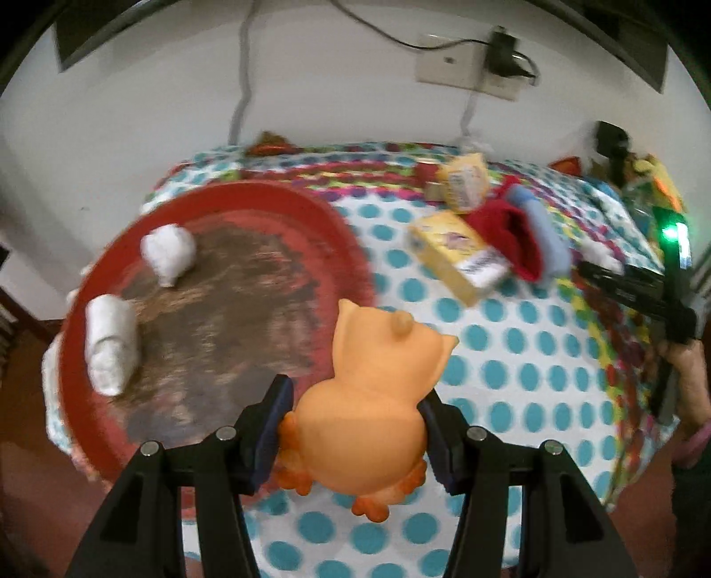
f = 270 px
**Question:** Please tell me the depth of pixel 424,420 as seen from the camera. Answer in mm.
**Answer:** 89 millimetres

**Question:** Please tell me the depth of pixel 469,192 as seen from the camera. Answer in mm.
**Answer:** 248 millimetres

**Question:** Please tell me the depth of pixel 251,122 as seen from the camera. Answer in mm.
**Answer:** 335 millimetres

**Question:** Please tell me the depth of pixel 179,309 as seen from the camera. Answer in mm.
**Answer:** 221 millimetres

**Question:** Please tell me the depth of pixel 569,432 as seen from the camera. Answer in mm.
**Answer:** 154 millimetres

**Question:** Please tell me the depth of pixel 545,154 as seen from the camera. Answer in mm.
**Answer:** 364 millimetres

